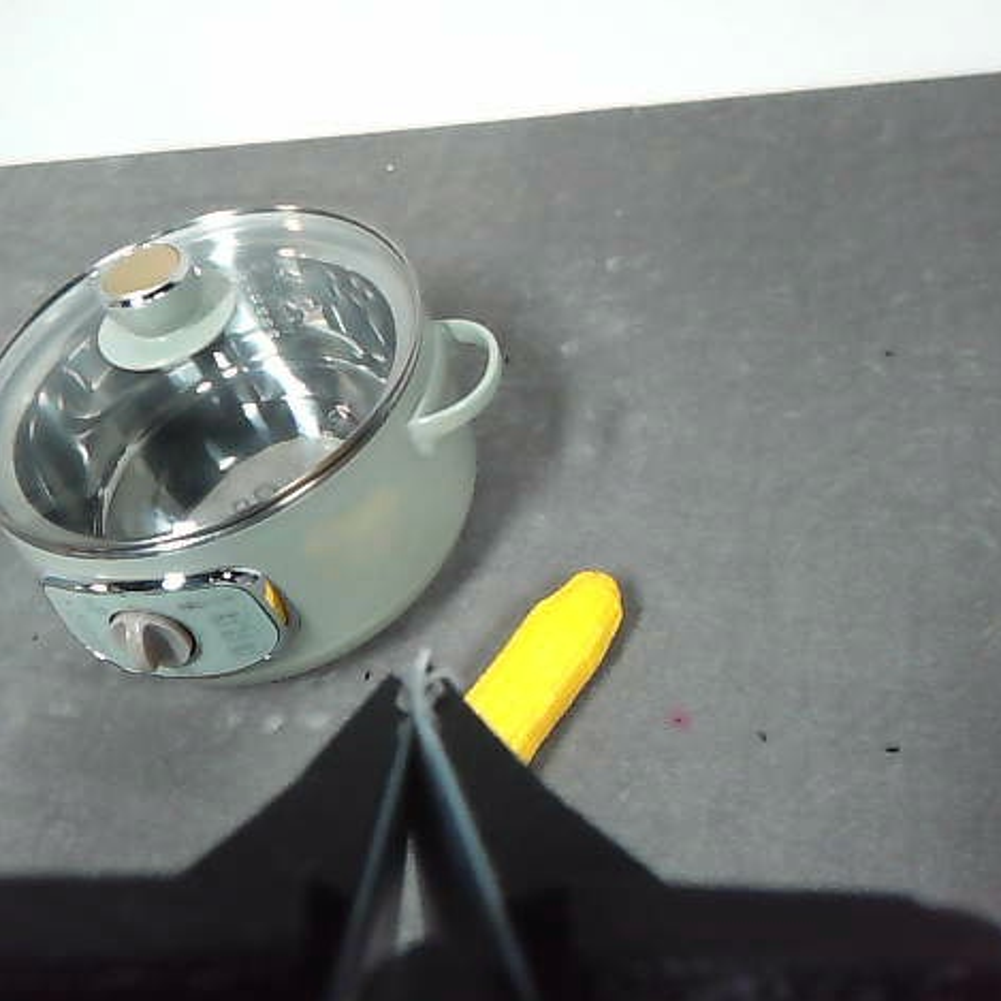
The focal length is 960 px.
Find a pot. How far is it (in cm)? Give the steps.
Position in the image: (368, 545)
Opposite edges: (39, 579), (430, 319)
Span in the image = sqrt((430 - 39)^2 + (579 - 319)^2) = 470 px
Actual span: about 22.2 cm
Depth = focal length * actual span / span in the image = 960 * 22.2 / 470 = 45.3 cm
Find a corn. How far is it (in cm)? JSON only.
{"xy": [547, 660], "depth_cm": 44.3}
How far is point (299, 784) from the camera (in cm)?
9.6
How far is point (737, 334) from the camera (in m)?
0.593
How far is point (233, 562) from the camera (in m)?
0.420
